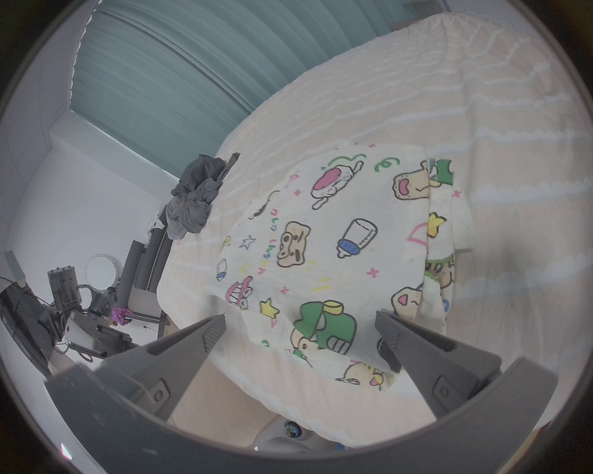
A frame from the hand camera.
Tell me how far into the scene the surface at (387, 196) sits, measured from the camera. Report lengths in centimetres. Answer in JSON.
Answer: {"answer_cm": 11.4}
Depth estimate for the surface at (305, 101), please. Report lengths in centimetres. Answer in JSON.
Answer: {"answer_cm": 44.9}
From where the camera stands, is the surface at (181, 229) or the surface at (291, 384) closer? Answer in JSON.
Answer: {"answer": "surface at (291, 384)"}
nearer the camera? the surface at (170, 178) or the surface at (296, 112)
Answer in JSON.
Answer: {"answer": "surface at (296, 112)"}
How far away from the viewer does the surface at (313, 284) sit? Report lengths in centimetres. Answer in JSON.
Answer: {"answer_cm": 13.0}
